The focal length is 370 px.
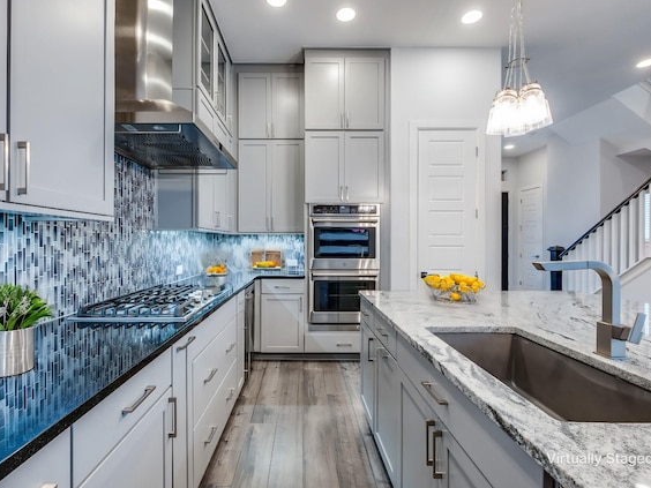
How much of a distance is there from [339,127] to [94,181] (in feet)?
9.26

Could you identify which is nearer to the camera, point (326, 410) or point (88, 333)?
point (88, 333)

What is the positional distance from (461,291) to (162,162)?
2.09 m

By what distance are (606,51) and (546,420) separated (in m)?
4.51

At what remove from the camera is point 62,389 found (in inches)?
34.8

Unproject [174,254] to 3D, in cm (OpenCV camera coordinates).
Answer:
(-127, 9, 309)

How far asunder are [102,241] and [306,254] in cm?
207

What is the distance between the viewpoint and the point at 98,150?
1.38 metres

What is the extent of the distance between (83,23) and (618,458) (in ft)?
6.07

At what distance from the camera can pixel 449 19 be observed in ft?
10.7

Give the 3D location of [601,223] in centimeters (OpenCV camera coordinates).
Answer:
(374, -28, 525)

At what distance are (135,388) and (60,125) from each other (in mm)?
851

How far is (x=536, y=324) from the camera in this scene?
1610 mm

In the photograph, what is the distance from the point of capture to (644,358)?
45.2 inches

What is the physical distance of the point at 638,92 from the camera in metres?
5.25

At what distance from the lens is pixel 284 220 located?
409 centimetres

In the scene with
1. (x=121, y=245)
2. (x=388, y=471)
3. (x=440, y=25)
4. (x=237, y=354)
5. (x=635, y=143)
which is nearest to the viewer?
(x=388, y=471)

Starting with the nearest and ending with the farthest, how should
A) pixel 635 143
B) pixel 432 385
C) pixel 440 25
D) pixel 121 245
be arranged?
pixel 432 385 < pixel 121 245 < pixel 440 25 < pixel 635 143

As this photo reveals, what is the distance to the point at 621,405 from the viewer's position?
1.06m

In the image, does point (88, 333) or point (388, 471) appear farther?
point (388, 471)

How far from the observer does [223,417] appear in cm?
228

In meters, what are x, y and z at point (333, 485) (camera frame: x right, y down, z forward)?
(0.04, 1.25, 1.93)
